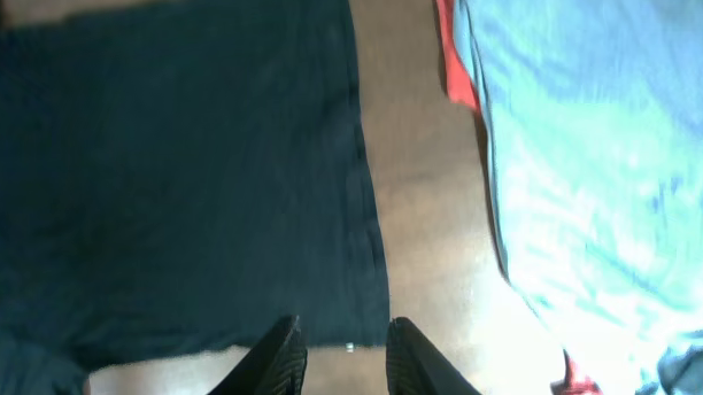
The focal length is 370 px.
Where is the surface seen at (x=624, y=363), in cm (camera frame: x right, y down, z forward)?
(28.2, 17.2, 38.8)

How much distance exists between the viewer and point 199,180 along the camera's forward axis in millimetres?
392

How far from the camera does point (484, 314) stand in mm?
400

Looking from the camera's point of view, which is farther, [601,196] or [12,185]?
[12,185]

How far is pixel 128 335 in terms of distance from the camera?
42.3cm

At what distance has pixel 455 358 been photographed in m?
0.409

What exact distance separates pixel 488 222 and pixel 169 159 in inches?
13.41

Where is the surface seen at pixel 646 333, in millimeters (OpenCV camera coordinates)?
(299, 138, 381)

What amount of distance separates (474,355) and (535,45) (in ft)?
1.045

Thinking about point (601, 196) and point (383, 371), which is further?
point (383, 371)

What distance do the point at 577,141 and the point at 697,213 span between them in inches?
5.24

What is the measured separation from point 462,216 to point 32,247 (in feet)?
1.574

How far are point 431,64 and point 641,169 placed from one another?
0.727ft

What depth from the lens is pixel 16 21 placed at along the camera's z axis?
1.231 feet

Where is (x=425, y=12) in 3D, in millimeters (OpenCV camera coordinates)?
(71, -178, 358)

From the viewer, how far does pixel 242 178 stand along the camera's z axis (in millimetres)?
389

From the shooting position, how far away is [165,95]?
0.380 meters

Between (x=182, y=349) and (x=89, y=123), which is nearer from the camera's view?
(x=89, y=123)

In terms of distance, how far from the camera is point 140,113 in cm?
38.4

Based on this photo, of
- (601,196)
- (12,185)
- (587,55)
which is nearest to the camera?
(587,55)

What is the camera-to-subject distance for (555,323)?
0.387 metres

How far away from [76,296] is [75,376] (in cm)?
10.1

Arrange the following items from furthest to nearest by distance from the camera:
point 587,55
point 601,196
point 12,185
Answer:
point 12,185 > point 601,196 > point 587,55
